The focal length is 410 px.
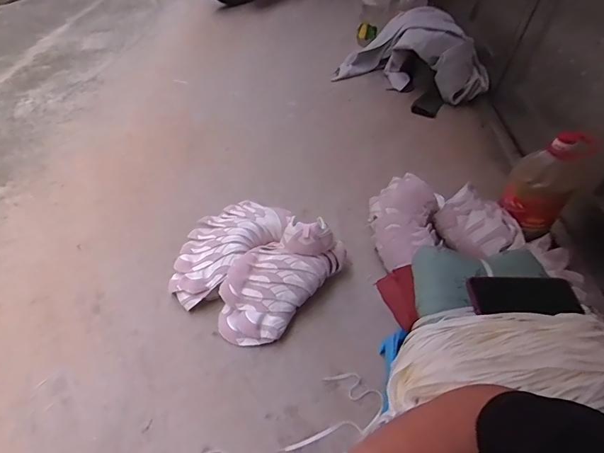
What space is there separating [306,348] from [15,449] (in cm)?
67.1

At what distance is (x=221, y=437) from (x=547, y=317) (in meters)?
0.66

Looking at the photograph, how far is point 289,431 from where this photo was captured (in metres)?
0.88

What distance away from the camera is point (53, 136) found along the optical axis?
1.72m

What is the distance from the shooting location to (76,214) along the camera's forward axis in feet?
4.48

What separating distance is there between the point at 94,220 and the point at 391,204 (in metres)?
0.98

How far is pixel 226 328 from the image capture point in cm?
101.6

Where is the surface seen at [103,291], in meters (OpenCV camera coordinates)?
(-0.567, 0.187, 1.111)

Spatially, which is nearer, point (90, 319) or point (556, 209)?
point (90, 319)

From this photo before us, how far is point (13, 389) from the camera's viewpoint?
886 millimetres

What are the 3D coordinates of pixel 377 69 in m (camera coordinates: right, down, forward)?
(0.447, -0.946, 2.497)

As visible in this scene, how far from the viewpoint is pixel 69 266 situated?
1.17 meters

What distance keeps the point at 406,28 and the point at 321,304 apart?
1.78 meters

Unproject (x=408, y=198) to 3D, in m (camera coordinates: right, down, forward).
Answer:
(0.311, -0.083, 1.243)

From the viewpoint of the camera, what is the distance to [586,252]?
1.31m

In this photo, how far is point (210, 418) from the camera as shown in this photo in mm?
881

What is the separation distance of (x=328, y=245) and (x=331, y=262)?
60 mm

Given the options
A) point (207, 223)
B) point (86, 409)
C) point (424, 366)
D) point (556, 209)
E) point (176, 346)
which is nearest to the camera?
point (424, 366)

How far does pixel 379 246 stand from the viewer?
3.856ft

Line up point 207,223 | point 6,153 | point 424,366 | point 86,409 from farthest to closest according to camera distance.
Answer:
point 6,153 > point 207,223 > point 86,409 > point 424,366

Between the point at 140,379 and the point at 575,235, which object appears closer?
the point at 140,379

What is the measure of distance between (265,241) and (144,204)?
50.2 cm

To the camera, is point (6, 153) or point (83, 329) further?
point (6, 153)
